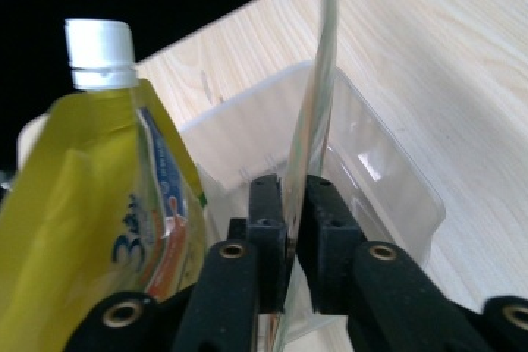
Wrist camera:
(1) 3 cm: is the white cap wider than that?
Solution: no
(2) So how far away from us is the white cap in this picture?
Solution: 10.3 cm
